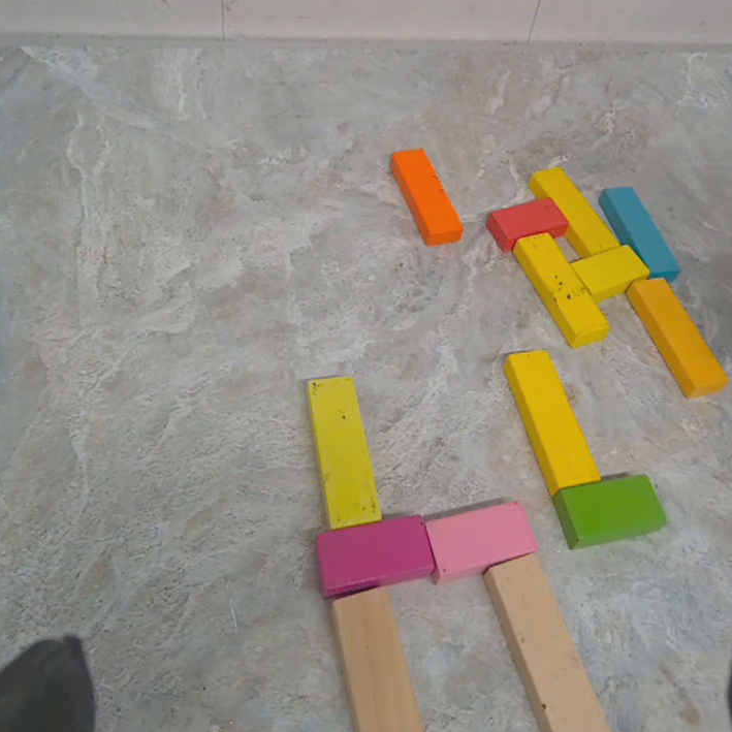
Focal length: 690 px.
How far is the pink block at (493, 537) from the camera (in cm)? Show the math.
Physical span ≈ 5.6 cm
Edge pixels: (432, 553), (531, 528)
Span in pixels = √((531 - 432)² + (553 - 528)²) = 102 px
Depth = focal length · physical span / span in pixels = 690 · 5.6 / 102 = 37.9 cm
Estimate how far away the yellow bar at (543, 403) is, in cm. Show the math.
Physical span ≈ 8.4 cm
Edge pixels: (523, 352), (575, 486)
Span in pixels = √((575 - 523)² + (486 - 352)²) = 144 px
Depth = focal length · physical span / span in pixels = 690 · 8.4 / 144 = 40.2 cm
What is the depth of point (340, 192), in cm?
52.4
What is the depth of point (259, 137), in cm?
54.5
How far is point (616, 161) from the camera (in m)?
0.609
